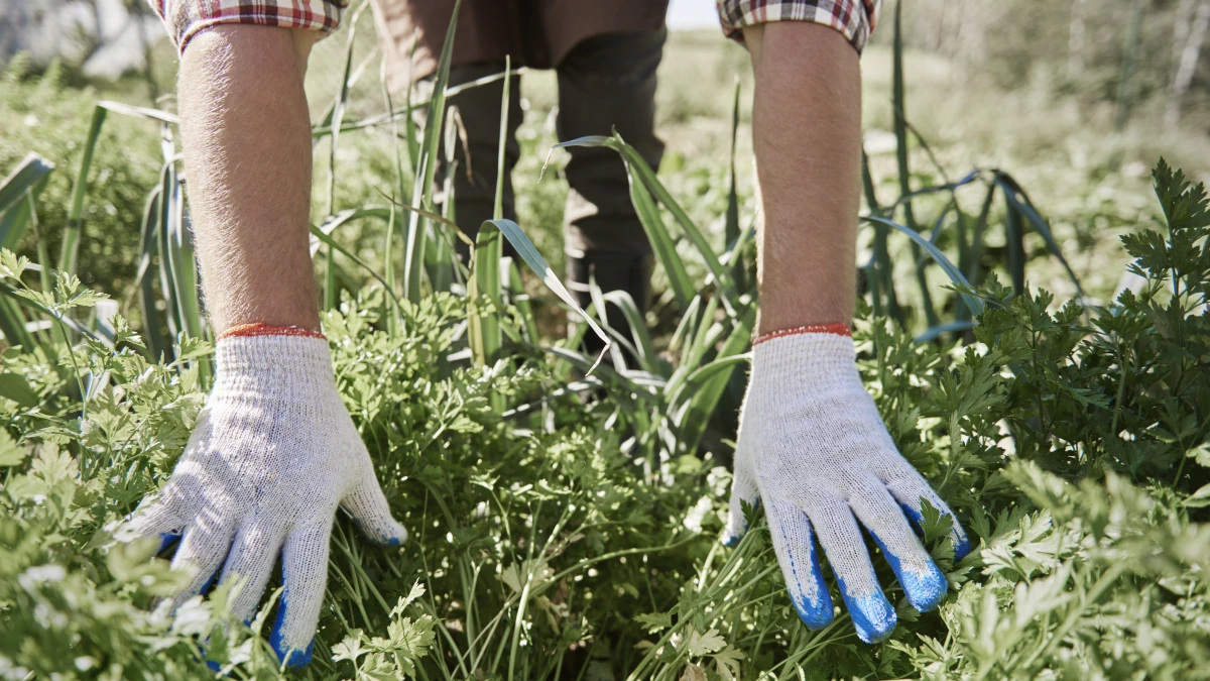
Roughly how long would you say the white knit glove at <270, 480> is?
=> 22.6 cm
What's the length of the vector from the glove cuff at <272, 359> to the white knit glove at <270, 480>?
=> 9.0 cm
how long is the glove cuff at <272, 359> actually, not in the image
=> 8.3 cm
